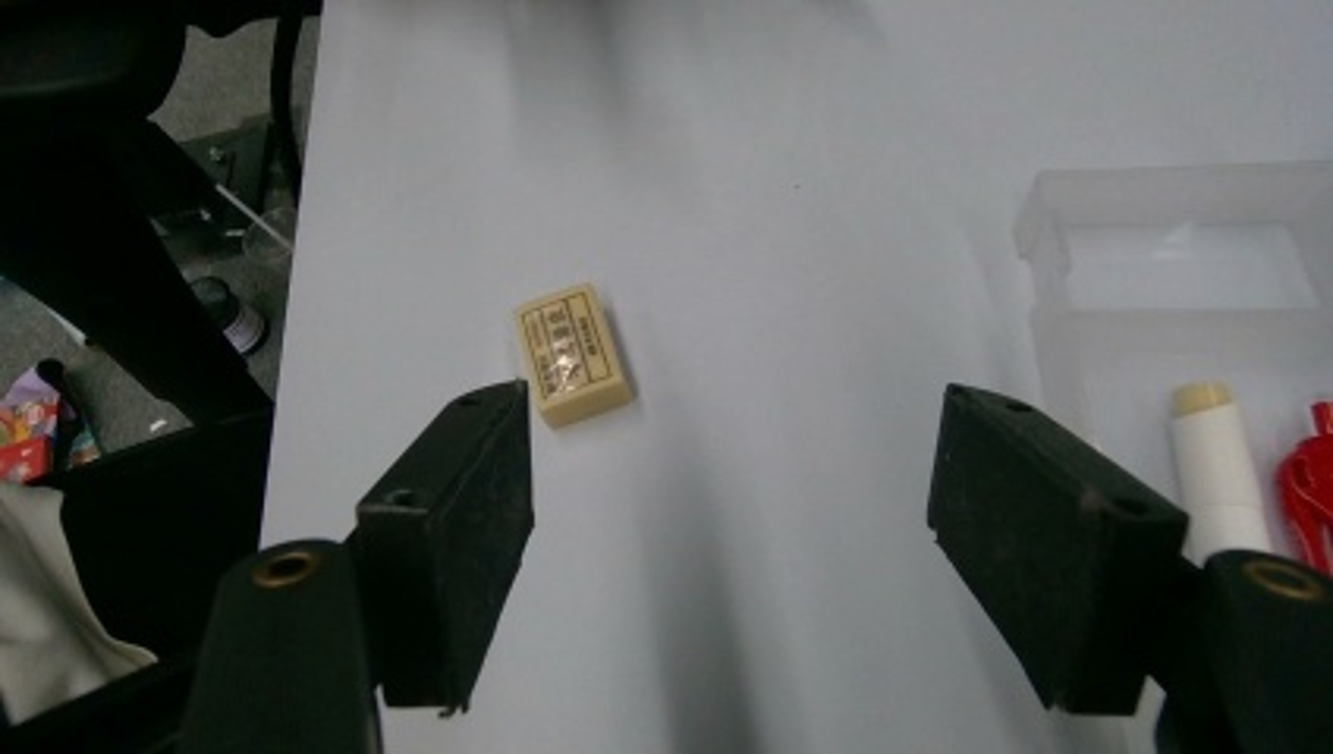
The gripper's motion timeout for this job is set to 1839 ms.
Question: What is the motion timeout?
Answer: 1839 ms

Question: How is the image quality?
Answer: The image is somewhat soft and dimly lit, with blurry shadows on the table.

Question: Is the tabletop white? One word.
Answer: Yes

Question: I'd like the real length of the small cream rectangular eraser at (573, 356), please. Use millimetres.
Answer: about 34mm

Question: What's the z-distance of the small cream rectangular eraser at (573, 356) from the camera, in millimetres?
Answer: about 174mm

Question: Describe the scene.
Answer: Two dark gripper fingers reach over a white tabletop with a small tan block printed with dark text. On the right, a translucent plastic tray holds a white cylindrical item and a red object. To the left of the table, black furniture and assorted items on a grey floor are visible.

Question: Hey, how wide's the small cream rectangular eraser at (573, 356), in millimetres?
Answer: about 23mm

